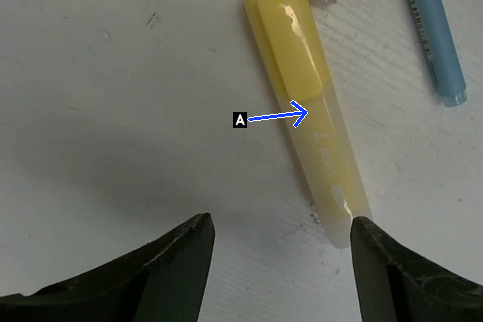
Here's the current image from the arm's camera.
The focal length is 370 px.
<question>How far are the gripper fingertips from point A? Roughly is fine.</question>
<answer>0.05 m.</answer>
